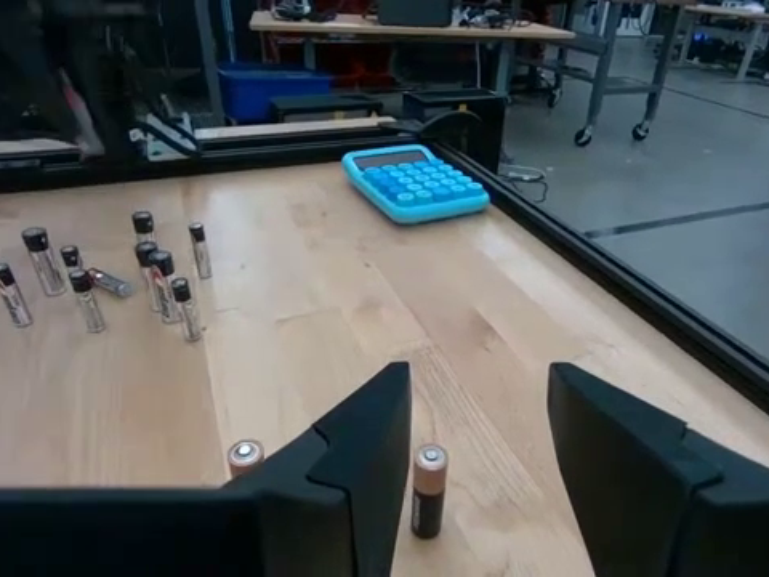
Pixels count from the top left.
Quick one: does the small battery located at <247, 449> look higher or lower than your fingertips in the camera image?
lower
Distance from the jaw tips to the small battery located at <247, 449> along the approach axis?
7.6 cm
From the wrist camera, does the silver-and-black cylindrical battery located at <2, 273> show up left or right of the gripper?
left
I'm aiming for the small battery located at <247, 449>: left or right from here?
left
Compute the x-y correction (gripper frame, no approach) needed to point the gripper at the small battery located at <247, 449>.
left 8.5 cm, then down 7.7 cm
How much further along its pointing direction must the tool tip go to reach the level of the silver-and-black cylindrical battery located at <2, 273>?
20.7 cm
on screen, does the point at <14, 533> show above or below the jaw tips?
below
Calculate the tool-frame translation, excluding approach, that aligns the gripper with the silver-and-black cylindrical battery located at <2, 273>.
left 27.9 cm, then down 4.6 cm
